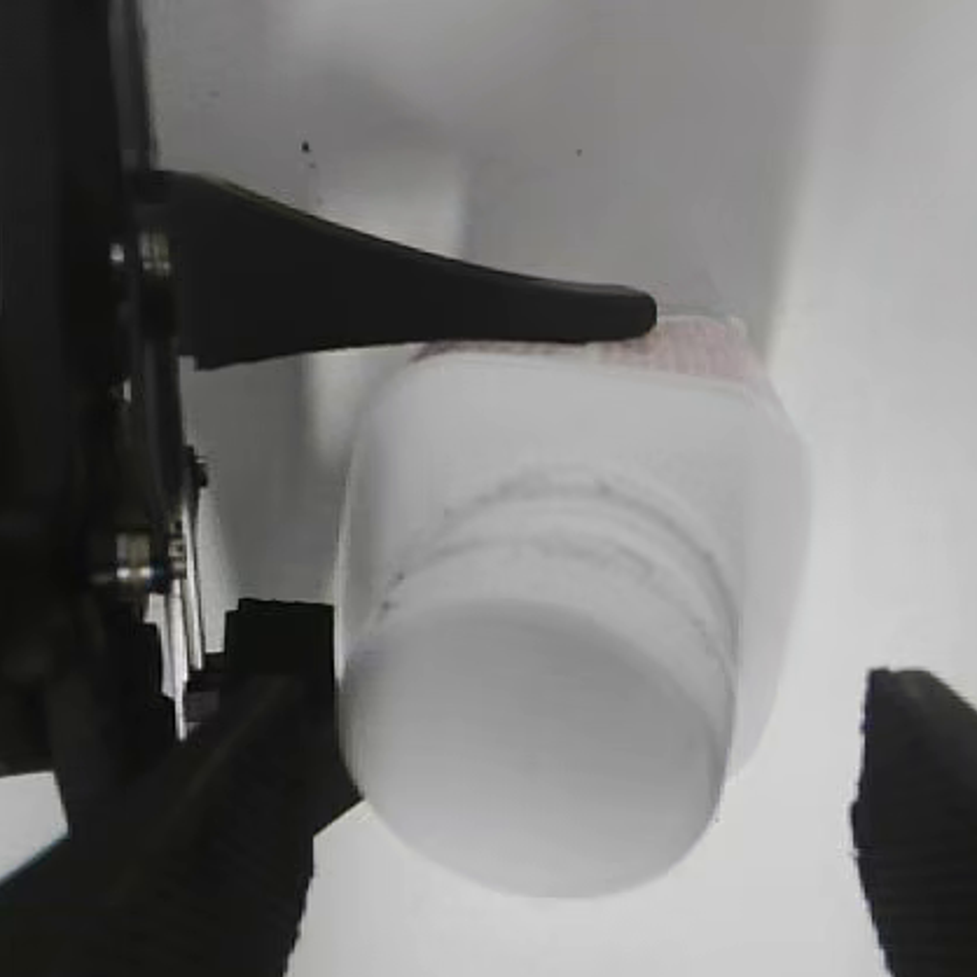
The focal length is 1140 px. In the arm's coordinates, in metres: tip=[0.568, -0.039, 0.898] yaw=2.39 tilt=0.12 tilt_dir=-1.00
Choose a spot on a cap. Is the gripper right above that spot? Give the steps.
Cap: pixel (536, 749)
Spot straight below the gripper: (588, 759)
Offset right in the image ~ -0.005 m
Offset up in the image ~ 0.005 m
Image right, in the arm's axes = (cos(yaw), sin(yaw)) = (cos(2.39), sin(2.39)) = (-0.731, 0.683)
Image up, in the arm's axes = (-sin(yaw), cos(yaw)) = (-0.683, -0.731)
Move = offset right * image right + offset up * image up = -0.005 * (-0.731, 0.683) + 0.005 * (-0.683, -0.731) = (0.000, -0.007) m
New position = tip + move = (0.568, -0.039) + (0.000, -0.007) = (0.568, -0.046) m
Length of the move = sqrt(0.000**2 + (-0.007)**2) = 0.007 m
Lined up (within 0.02 m)? 0.007 < 0.02, so yes
